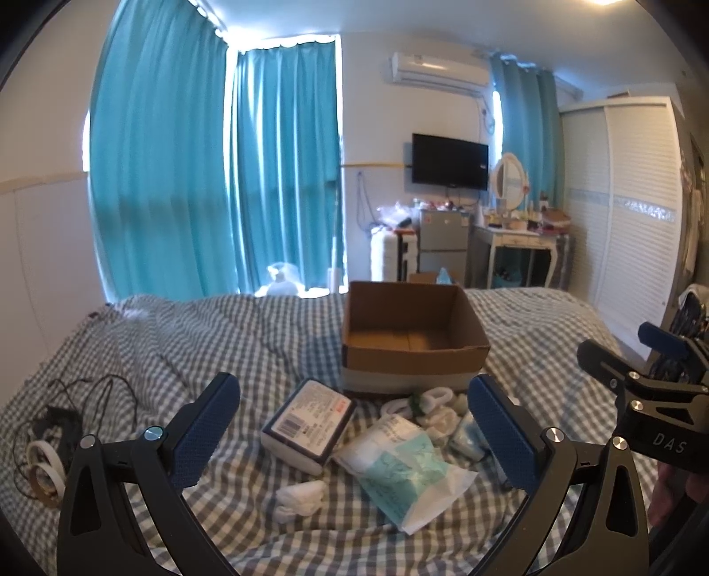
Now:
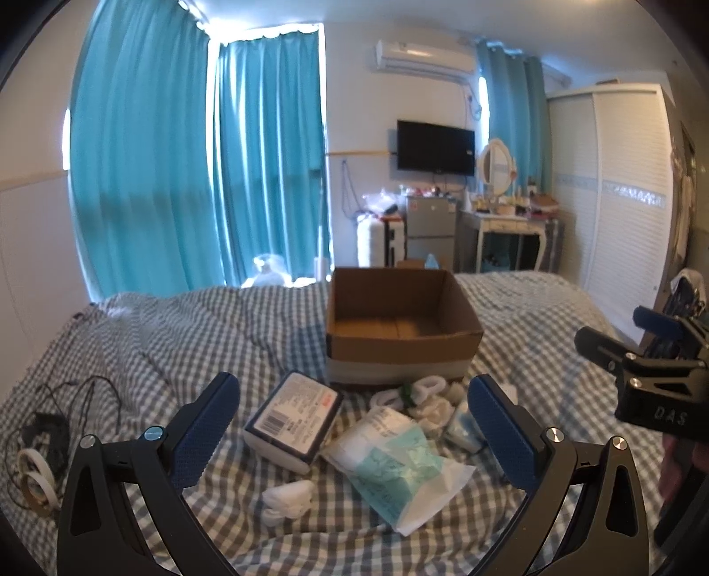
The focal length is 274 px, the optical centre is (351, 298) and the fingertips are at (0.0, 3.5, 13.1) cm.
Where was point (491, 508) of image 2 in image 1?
[491, 513]
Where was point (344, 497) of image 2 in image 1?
[353, 497]
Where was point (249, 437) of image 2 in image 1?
[266, 439]
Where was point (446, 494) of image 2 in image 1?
[449, 497]
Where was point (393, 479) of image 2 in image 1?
[401, 480]
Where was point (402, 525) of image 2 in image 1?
[407, 524]
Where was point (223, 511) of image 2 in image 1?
[238, 507]
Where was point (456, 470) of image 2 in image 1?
[459, 475]
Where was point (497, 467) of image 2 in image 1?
[498, 474]
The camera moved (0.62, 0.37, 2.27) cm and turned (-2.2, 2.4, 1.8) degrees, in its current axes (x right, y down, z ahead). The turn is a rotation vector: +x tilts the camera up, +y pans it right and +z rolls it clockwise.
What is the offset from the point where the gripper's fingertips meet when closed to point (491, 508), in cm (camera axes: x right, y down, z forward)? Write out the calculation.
Same point in image 1: (491, 513)
Lens distortion: too large to triangulate
Depth by eye ≈ 20.2 cm
Right of the camera ≈ 15.2 cm
Down from the camera ≈ 22.9 cm
Offset = (right, down, depth) - fingertips = (15.2, 22.9, 20.2) - (0.0, 3.5, 13.1) = (15.2, 19.4, 7.1) cm
Between the fingers? no
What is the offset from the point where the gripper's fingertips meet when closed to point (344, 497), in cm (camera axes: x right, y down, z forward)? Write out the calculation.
Same point in image 1: (353, 497)
Lens distortion: too large to triangulate
Depth by eye ≈ 23.7 cm
Right of the camera ≈ -0.7 cm
Down from the camera ≈ 21.3 cm
Offset = (right, down, depth) - fingertips = (-0.7, 21.3, 23.7) - (0.0, 3.5, 13.1) = (-0.7, 17.8, 10.6) cm
Between the fingers? no
